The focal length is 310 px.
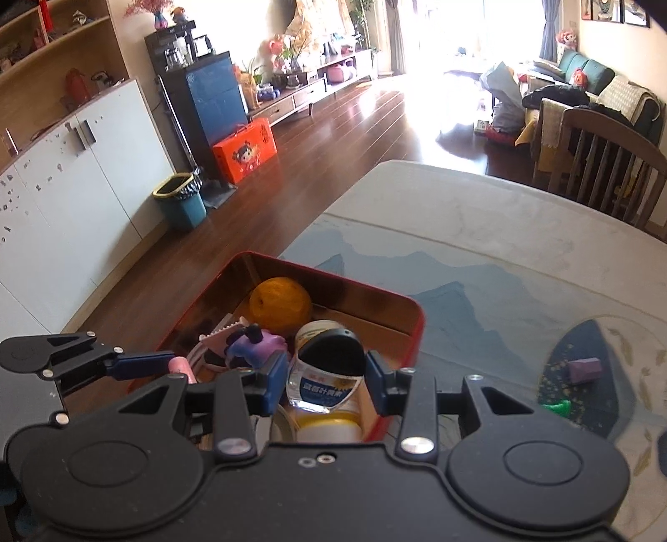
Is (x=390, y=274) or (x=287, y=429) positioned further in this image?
(x=390, y=274)

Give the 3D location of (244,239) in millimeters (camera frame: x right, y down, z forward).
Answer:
(-440, -246, 1616)

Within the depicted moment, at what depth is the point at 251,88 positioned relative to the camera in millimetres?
2019

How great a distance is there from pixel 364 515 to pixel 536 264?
0.357 m

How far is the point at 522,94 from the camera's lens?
6.036 feet

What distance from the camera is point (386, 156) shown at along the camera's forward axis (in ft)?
6.652

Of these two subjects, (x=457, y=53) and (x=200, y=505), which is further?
(x=457, y=53)

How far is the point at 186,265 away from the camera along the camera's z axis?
155.2 cm

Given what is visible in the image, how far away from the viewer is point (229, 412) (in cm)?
7.0

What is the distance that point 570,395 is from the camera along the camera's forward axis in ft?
0.660

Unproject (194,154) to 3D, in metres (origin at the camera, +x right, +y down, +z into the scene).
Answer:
(-0.911, -0.900, 1.873)

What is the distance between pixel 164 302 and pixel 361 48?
3920 millimetres

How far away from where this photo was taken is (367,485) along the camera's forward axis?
48 mm

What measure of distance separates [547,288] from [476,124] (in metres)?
2.456

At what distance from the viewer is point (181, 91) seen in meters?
1.512

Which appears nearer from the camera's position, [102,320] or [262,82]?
[102,320]

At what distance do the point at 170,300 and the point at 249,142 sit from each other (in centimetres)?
124.6

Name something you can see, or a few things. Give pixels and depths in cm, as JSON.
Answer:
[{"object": "blue label", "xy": [325, 393], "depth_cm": 14.0}, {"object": "tabletop", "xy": [500, 233], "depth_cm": 34.1}, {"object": "purple block", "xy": [585, 369], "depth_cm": 19.9}]
